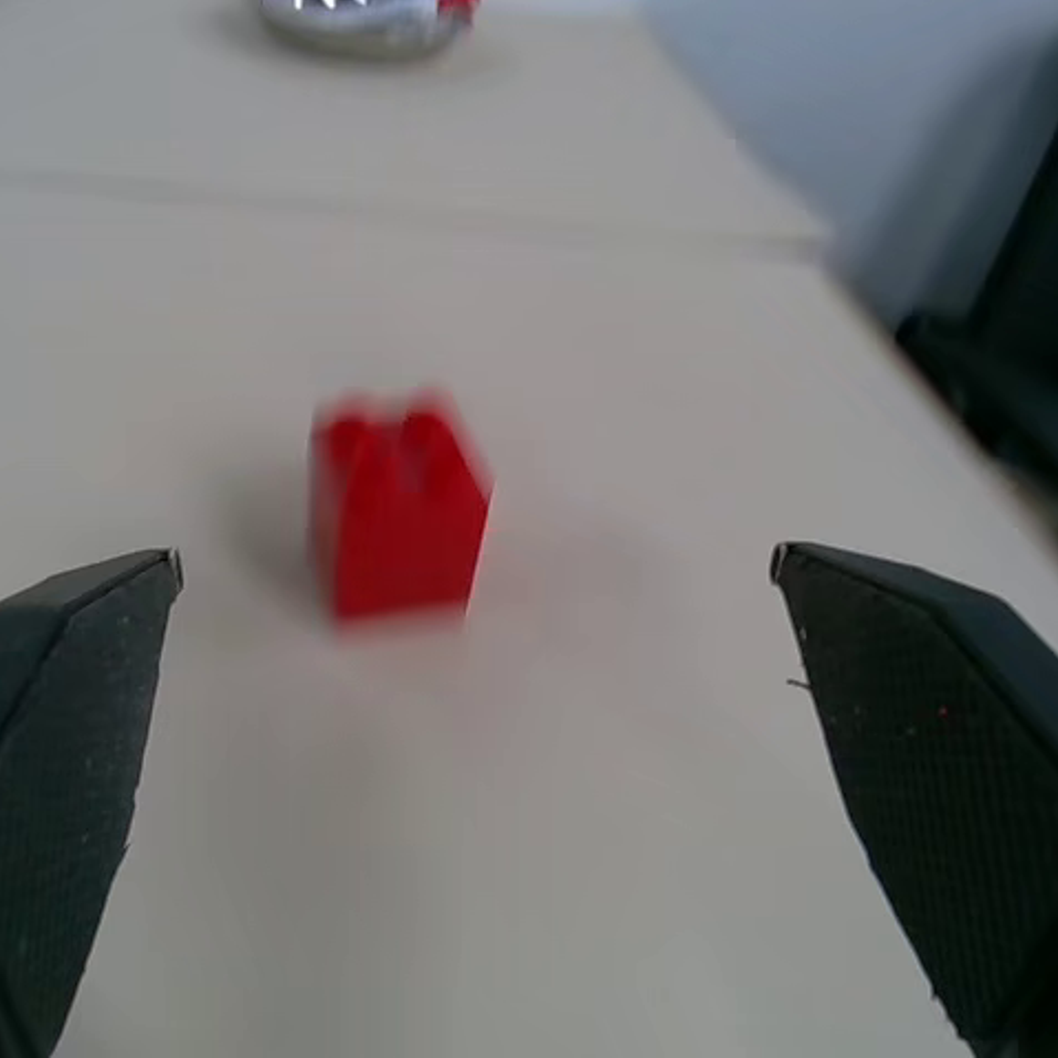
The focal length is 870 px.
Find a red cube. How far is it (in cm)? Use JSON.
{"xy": [400, 495], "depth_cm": 16.9}
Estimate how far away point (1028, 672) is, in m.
0.067
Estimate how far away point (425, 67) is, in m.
0.521
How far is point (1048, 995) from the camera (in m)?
0.062
